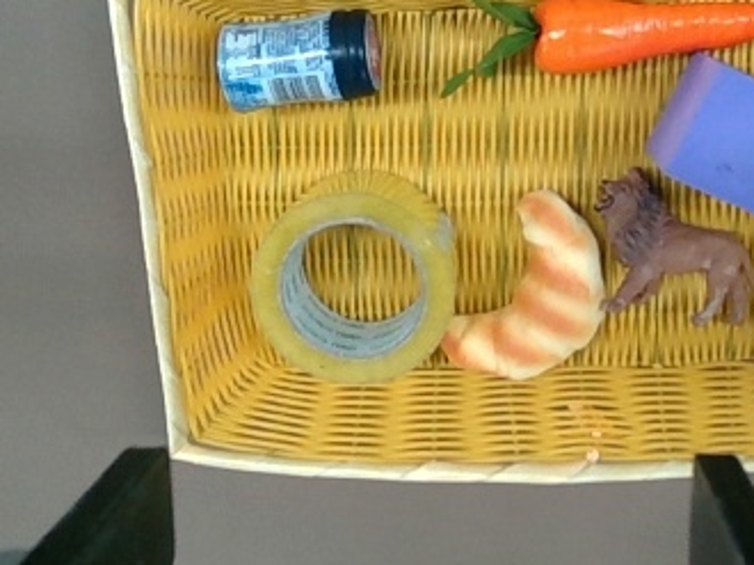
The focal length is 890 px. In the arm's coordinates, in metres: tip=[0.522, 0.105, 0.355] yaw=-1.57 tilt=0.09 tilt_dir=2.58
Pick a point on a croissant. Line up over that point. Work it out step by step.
Croissant: pixel (526, 337)
Where the gripper would land: (502, 139)
Offset right in the image ≈ 0.013 m
Offset up in the image ≈ -0.108 m
Image right, in the arm's axes = (cos(yaw), sin(yaw)) = (cos(-1.57), sin(-1.57)) = (0.001, -1.000)
Image up, in the arm's axes = (-sin(yaw), cos(yaw)) = (1.000, 0.001)
Move = offset right × image right + offset up × image up = 0.013 × (0.001, -1.000) + (-0.108) × (1.000, 0.001) = (-0.108, -0.013) m
Goal = tip + move = (0.522, 0.105) + (-0.108, -0.013) = (0.414, 0.092) m
Length of the move = √((-0.108)² + (-0.013)²) = 0.109 m
Lined up before moving (within 0.02 m)? 0.109 ≥ 0.02, so no
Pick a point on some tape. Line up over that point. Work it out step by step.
Tape: pixel (339, 348)
Where the gripper would land: (502, 139)
Offset right in the image ≈ -0.090 m
Offset up in the image ≈ -0.108 m
Image right, in the arm's axes = (cos(yaw), sin(yaw)) = (cos(-1.57), sin(-1.57)) = (0.001, -1.000)
Image up, in the arm's axes = (-sin(yaw), cos(yaw)) = (1.000, 0.001)
Move = offset right × image right + offset up × image up = -0.090 × (0.001, -1.000) + (-0.108) × (1.000, 0.001) = (-0.108, 0.090) m
Goal = tip + move = (0.522, 0.105) + (-0.108, 0.090) = (0.414, 0.195) m
Length of the move = √((-0.108)² + 0.090²) = 0.141 m
Lined up before moving (within 0.02 m)? 0.141 ≥ 0.02, so no
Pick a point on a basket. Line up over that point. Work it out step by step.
Basket: pixel (663, 390)
Where the gripper would land: (502, 139)
Offset right in the image ≈ 0.093 m
Offset up in the image ≈ -0.146 m
Image right, in the arm's axes = (cos(yaw), sin(yaw)) = (cos(-1.57), sin(-1.57)) = (0.001, -1.000)
Image up, in the arm's axes = (-sin(yaw), cos(yaw)) = (1.000, 0.001)
Move = offset right × image right + offset up × image up = 0.093 × (0.001, -1.000) + (-0.146) × (1.000, 0.001) = (-0.146, -0.093) m
Goal = tip + move = (0.522, 0.105) + (-0.146, -0.093) = (0.376, 0.012) m
Length of the move = √((-0.146)² + (-0.093)²) = 0.173 m
Lined up before moving (within 0.02 m)? 0.173 ≥ 0.02, so no
